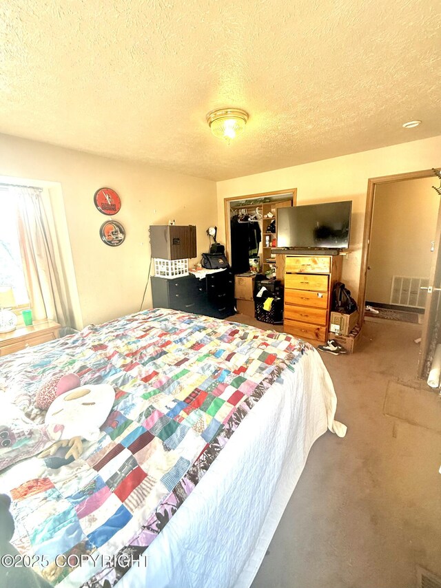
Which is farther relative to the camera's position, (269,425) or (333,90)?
(333,90)

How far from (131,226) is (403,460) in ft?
11.4

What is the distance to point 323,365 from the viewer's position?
175 centimetres

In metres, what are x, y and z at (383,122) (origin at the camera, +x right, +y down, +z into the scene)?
(1.46, -1.54, 2.18)

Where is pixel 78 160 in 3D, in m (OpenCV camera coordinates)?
(-1.51, -1.43, 2.59)

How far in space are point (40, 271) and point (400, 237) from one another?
532cm

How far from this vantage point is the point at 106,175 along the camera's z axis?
2836mm

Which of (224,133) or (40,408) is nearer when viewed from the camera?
(40,408)

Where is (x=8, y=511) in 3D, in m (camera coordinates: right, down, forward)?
(-0.61, 0.62, 0.70)

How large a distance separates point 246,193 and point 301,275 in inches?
72.2

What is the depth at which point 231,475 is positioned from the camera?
902mm

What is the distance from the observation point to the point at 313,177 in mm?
3465

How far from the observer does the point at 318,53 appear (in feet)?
4.27

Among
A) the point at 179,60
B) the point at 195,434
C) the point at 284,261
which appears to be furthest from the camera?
the point at 284,261

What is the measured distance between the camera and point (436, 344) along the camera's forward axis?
2430 millimetres

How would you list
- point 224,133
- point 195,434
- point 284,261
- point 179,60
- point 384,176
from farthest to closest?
point 284,261 → point 384,176 → point 224,133 → point 179,60 → point 195,434

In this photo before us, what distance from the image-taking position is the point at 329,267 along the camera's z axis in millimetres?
3049

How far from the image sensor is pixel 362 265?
3.33 m

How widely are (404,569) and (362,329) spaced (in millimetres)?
2816

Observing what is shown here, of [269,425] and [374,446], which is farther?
[374,446]

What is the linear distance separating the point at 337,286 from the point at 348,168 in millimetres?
1562

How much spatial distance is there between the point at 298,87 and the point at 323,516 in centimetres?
260

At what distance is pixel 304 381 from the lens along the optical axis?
58.6 inches
